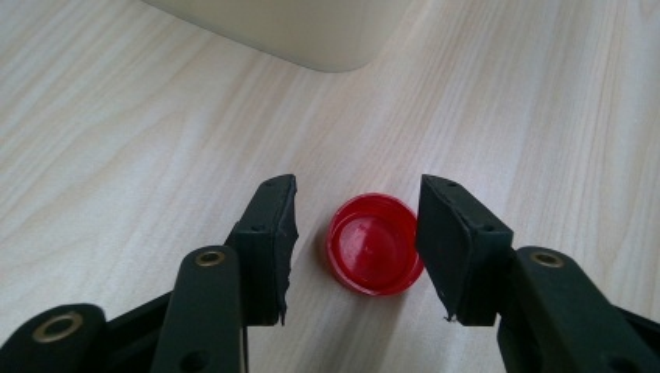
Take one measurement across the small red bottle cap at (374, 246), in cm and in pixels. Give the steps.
Real span ~ 3.4 cm
Opposite edges: (374, 193), (374, 294)
Span in the image = 294 - 193 = 101 px
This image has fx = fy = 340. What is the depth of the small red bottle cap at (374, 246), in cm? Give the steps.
Distance = focal length * real span / span in the image = 340 * 3.4 / 101 = 11.4 cm
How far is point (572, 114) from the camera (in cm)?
14.9
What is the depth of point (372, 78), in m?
0.151
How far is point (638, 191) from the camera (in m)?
0.136
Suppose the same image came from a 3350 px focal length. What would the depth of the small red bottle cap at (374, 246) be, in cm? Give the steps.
Distance = focal length * real span / span in the image = 3350 * 3.4 / 101 = 112.8 cm
